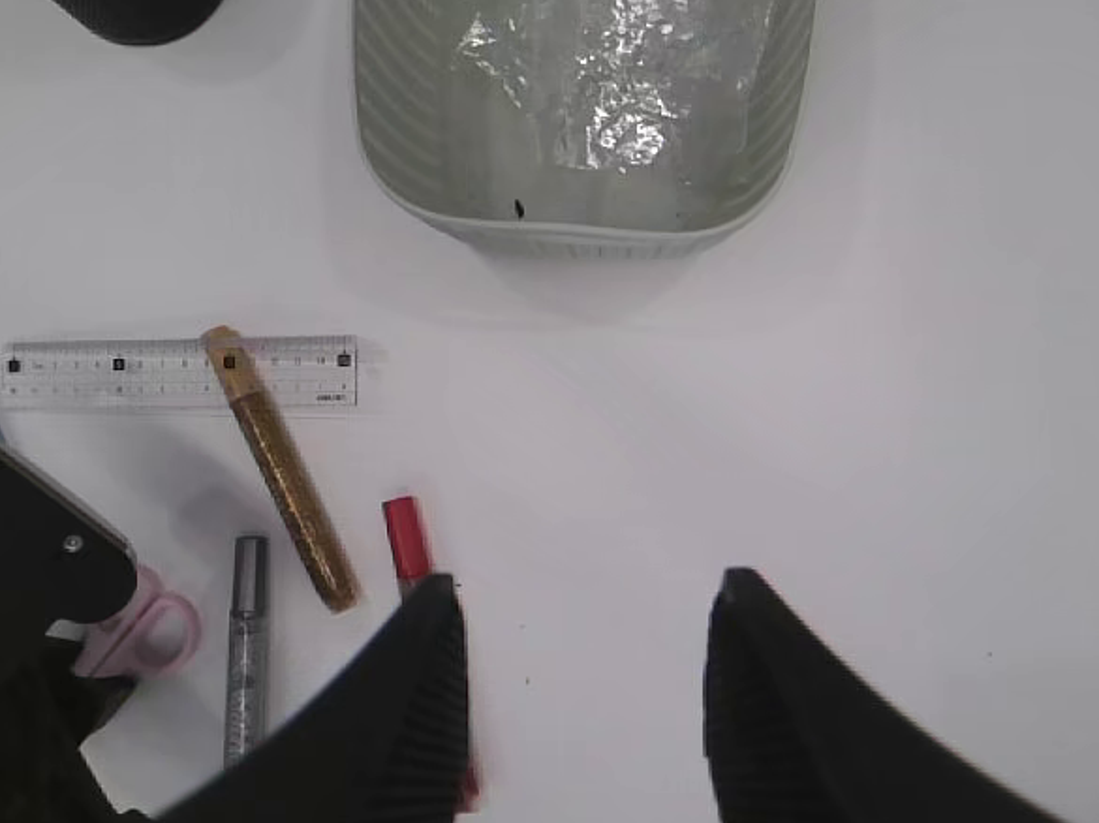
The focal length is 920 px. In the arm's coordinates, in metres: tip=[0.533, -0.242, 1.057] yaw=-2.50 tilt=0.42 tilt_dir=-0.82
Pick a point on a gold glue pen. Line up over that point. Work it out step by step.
Gold glue pen: at (254, 410)
Going straight down, the gripper lands at: (600, 456)
Offset right in the picture ≈ -0.144 m
Offset up in the picture ≈ 0.020 m
Picture right, in the arm's axes = (cos(yaw), sin(yaw)) = (cos(-2.50), sin(-2.50)) = (-0.801, -0.598)
Picture up, in the arm's axes = (-sin(yaw), cos(yaw)) = (0.598, -0.801)
Move = offset right * picture right + offset up * picture up = -0.144 * (-0.801, -0.598) + 0.020 * (0.598, -0.801) = (0.127, 0.070) m
Goal = tip + move = (0.533, -0.242) + (0.127, 0.070) = (0.660, -0.172) m
Distance to move = sqrt(0.127^2 + 0.070^2) = 0.145 m
Lined up before moving (within 0.02 m)? 0.145 >= 0.02, so no
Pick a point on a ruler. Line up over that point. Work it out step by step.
Ruler: at (309, 372)
Going straight down, the gripper lands at: (600, 456)
Offset right in the picture ≈ -0.125 m
Offset up in the picture ≈ 0.036 m
Picture right, in the arm's axes = (cos(yaw), sin(yaw)) = (cos(-2.50), sin(-2.50)) = (-0.801, -0.598)
Picture up, in the arm's axes = (-sin(yaw), cos(yaw)) = (0.598, -0.801)
Move = offset right * picture right + offset up * picture up = -0.125 * (-0.801, -0.598) + 0.036 * (0.598, -0.801) = (0.122, 0.046) m
Goal = tip + move = (0.533, -0.242) + (0.122, 0.046) = (0.655, -0.196) m
Distance to move = sqrt(0.122^2 + 0.046^2) = 0.130 m
Lined up before moving (within 0.02 m)? 0.130 >= 0.02, so no
